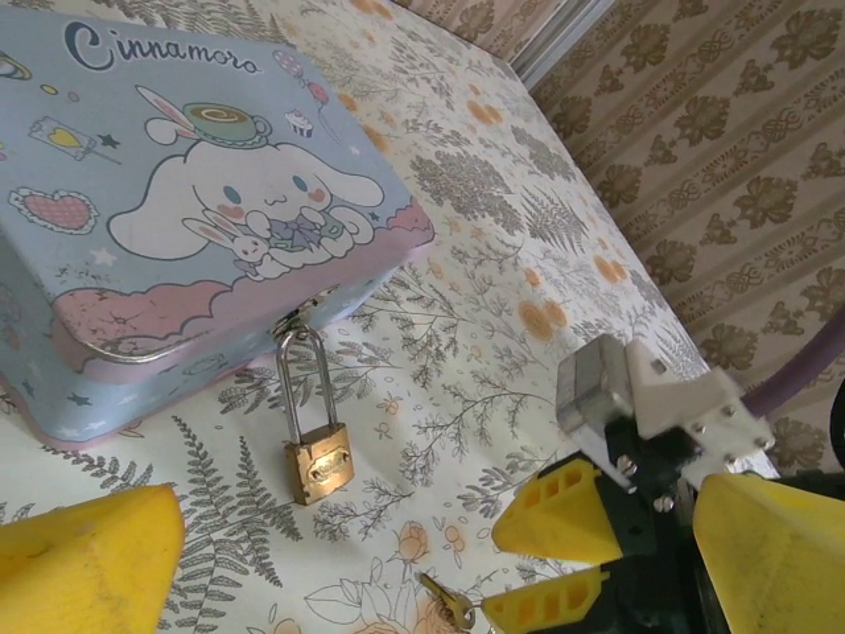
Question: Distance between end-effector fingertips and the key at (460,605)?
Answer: 0.179 metres from the fingertips.

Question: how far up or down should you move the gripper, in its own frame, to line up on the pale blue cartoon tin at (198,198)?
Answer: It's 0.032 metres up.

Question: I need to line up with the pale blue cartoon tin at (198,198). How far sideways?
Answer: 0.080 metres to the left or so.

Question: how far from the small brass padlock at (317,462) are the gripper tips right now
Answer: I estimate 0.133 metres.

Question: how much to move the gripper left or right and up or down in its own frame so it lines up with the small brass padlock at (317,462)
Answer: It's 0.048 metres to the left and 0.077 metres down in the gripper's frame.

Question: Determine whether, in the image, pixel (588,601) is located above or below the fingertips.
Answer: In the image, pixel (588,601) is below the fingertips.

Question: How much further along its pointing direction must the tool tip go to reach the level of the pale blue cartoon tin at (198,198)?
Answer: 0.105 metres.

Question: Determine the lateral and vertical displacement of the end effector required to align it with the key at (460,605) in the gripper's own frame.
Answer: The in-plane displacement from the gripper axis to the key at (460,605) amounts to 0.013 metres to the right and 0.155 metres down.

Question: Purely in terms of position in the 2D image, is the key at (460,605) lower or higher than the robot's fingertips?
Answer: In the 2D image, the key at (460,605) appears lower than the robot's fingertips.

